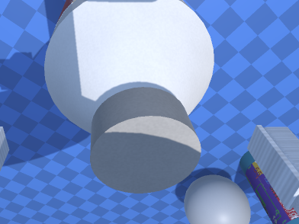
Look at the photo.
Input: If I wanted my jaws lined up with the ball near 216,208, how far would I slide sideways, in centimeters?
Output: Right: 9.6 cm.
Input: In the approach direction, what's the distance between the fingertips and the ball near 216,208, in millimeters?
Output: 71 mm.
